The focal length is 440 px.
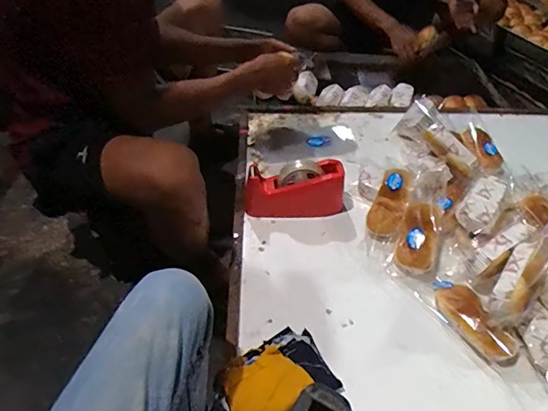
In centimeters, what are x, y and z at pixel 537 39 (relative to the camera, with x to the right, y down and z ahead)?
(102.2, -64.2, 162.0)

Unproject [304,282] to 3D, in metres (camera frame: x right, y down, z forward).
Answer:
(0.057, 0.141, 0.800)

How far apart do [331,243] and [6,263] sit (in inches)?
31.46

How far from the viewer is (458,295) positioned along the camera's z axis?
732 millimetres

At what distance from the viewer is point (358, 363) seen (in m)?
0.696

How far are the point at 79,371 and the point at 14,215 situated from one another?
86.0 centimetres

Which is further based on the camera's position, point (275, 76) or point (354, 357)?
point (275, 76)

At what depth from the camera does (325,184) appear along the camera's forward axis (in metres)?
0.867

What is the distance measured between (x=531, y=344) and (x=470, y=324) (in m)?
0.099

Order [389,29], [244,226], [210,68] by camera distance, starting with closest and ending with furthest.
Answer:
1. [244,226]
2. [210,68]
3. [389,29]

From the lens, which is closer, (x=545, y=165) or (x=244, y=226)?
(x=244, y=226)

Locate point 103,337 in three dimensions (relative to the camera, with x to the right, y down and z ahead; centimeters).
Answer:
(-19.2, 14.8, 50.9)

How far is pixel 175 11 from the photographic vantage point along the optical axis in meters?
1.095

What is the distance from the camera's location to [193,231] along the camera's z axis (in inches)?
29.59

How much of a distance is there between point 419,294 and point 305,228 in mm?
254

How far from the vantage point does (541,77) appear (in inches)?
61.61

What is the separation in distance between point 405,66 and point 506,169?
0.638 meters

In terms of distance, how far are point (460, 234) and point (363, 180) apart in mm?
228

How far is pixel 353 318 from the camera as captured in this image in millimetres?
753

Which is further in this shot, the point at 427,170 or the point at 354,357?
the point at 427,170

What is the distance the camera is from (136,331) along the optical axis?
499mm

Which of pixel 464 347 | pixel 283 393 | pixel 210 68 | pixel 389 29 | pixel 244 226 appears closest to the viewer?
pixel 283 393

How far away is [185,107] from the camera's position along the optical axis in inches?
33.72
